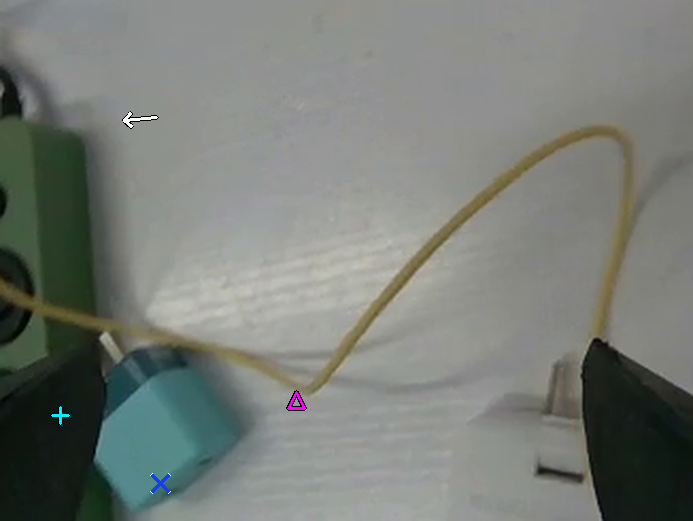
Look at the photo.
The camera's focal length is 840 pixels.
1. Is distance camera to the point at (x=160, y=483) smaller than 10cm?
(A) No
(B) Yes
A
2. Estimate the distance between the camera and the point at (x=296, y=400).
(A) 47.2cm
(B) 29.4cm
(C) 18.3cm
B
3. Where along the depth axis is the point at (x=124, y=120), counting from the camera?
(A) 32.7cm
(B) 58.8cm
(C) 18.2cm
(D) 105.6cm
A
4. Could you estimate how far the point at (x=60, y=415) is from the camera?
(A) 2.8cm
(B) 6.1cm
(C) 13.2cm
C
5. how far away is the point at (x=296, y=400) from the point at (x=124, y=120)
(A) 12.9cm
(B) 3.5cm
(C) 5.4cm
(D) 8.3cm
A
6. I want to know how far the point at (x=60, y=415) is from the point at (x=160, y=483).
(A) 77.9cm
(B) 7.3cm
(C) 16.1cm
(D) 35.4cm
C
